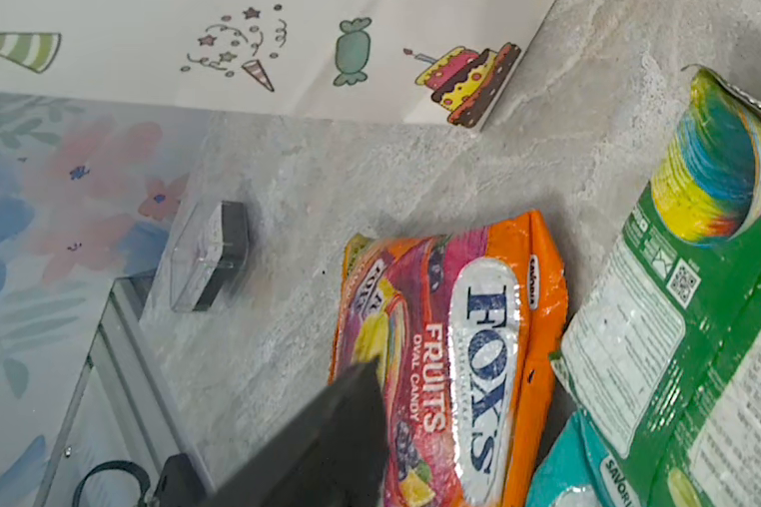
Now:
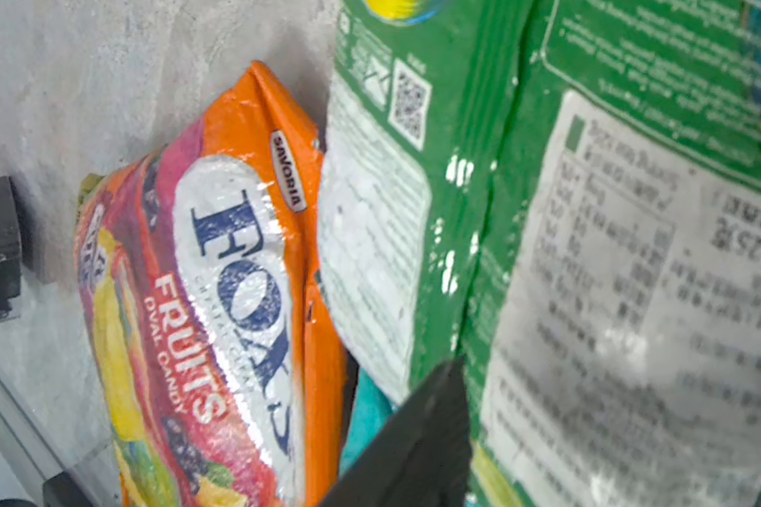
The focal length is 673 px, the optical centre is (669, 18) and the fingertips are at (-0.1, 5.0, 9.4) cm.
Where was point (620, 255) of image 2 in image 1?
out of view
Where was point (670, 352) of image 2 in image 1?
out of view
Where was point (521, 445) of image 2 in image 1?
[713, 471]
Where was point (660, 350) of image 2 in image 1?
out of view
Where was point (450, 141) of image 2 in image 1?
[706, 309]
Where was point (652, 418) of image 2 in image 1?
out of view
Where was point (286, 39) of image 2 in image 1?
[548, 197]
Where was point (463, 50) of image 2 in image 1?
[725, 269]
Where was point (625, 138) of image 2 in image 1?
out of view
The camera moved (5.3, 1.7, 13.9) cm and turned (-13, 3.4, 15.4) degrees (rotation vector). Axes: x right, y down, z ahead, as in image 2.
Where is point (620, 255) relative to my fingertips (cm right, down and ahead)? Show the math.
In image 1: out of view, so can't triangulate
Estimated depth ≈ 9.3 cm
Right of the camera ≈ -0.7 cm
Down from the camera ≈ 3.1 cm
Offset = (right, down, depth) - fingertips = (-0.7, 3.1, 9.3) - (-0.1, 5.0, 9.4) = (-0.6, -1.9, -0.1) cm
Would closing now pinch that exact spot? no
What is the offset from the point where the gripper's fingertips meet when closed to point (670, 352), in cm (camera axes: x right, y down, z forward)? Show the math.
In image 1: out of view, so can't triangulate
Estimated depth ≈ 9.1 cm
Right of the camera ≈ 0.0 cm
Down from the camera ≈ 4.3 cm
Offset = (right, down, depth) - fingertips = (0.0, 4.3, 9.1) - (-0.1, 5.0, 9.4) = (0.1, -0.7, -0.3) cm
Would closing now pinch that exact spot? yes
